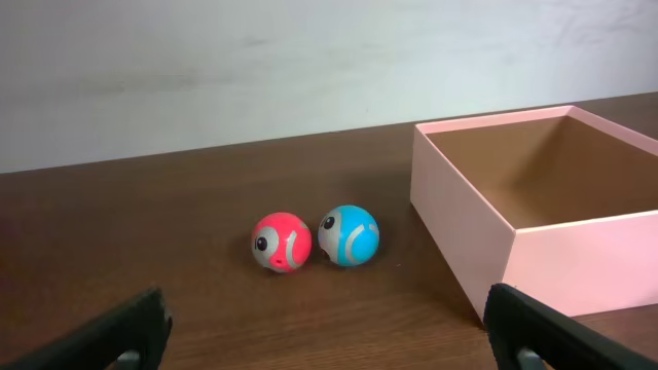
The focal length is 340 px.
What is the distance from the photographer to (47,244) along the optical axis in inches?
15.96

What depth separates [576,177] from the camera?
1.257 ft

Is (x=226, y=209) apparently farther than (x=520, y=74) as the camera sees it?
No

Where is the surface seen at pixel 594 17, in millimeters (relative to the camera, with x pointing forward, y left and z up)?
(580, -464, 295)

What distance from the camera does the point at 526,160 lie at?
16.05 inches

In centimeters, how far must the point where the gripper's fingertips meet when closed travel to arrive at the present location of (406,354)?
19.5

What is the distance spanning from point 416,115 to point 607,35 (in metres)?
0.367

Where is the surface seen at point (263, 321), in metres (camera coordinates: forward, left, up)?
(0.290, 0.058, -0.118)

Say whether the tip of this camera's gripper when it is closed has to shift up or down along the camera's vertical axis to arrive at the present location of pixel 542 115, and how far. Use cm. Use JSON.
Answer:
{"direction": "up", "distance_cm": 11.4}

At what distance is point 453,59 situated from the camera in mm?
588

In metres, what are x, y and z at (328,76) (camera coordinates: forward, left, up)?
(0.578, 0.003, 0.190)

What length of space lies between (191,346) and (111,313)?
23.3cm

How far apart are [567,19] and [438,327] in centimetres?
60.3

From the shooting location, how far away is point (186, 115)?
22.91 inches

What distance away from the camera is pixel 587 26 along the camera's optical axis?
586 millimetres

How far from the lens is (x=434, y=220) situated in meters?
0.348

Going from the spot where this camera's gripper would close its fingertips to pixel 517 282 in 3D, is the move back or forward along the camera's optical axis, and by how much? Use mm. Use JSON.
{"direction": "forward", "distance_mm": 140}

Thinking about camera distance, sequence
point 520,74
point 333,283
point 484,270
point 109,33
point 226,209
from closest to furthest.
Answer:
point 484,270 → point 333,283 → point 226,209 → point 109,33 → point 520,74

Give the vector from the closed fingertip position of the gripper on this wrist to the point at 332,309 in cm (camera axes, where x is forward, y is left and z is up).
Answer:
(19.9, -0.3, -7.6)

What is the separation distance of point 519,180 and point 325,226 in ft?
0.884

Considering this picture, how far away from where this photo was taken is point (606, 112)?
607 millimetres

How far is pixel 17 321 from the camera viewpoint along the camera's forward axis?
0.309 metres

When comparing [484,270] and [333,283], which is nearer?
[484,270]

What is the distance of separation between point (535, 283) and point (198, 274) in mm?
303

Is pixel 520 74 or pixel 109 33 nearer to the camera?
pixel 109 33

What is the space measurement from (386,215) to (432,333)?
16.0 cm

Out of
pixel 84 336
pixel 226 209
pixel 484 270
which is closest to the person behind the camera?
pixel 84 336
